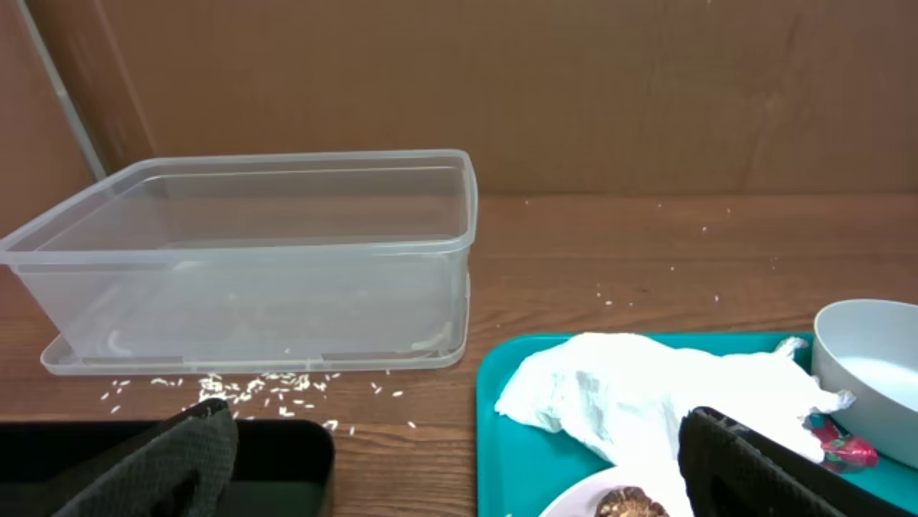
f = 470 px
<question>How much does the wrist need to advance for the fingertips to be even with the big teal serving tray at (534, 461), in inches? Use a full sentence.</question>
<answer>The forward offset of the big teal serving tray at (534, 461) from the gripper's fingertips along the gripper's pointing direction is 4.7 in.</answer>
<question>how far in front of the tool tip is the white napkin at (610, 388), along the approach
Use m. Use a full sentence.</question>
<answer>For the fingertips to be even with the white napkin at (610, 388), the arm must advance 0.134 m.</answer>
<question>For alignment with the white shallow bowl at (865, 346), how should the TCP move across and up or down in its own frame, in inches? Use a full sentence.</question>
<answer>The in-plane displacement from the gripper axis to the white shallow bowl at (865, 346) amounts to 11.1 in right and 4.9 in down.</answer>
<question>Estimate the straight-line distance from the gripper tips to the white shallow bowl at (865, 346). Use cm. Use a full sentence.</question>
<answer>Measured at the fingertips, my distance to the white shallow bowl at (865, 346) is 36.2 cm.</answer>
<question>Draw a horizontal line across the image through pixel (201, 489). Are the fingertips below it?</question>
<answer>No.</answer>
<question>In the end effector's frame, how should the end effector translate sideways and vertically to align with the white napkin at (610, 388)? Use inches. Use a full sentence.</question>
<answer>To line the gripper up with the white napkin at (610, 388) in its own frame, it should move 3.3 in right and 4.3 in down.</answer>
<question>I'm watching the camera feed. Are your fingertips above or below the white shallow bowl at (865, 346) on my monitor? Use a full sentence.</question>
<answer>The fingertips appear below the white shallow bowl at (865, 346) in the picture.</answer>
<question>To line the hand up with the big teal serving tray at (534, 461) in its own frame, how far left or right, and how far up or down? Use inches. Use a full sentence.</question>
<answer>The alignment correction needed for the big teal serving tray at (534, 461) in the gripper frame is 1.7 in right and 5.9 in down.</answer>
